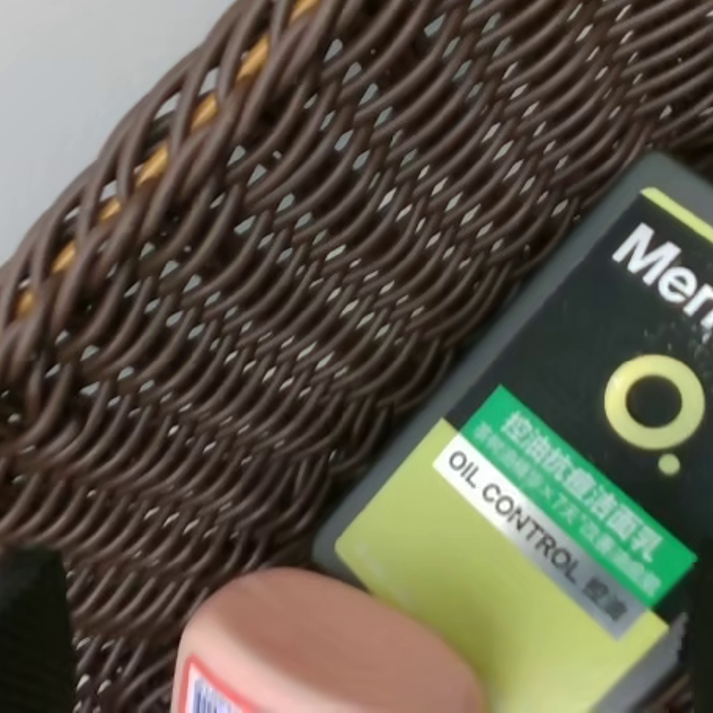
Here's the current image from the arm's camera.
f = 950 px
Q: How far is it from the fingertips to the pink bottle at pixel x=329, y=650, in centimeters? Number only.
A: 3.4
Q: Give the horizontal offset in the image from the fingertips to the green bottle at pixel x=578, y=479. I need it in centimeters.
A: right: 3.6
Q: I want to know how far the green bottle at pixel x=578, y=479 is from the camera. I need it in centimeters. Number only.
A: 16.3
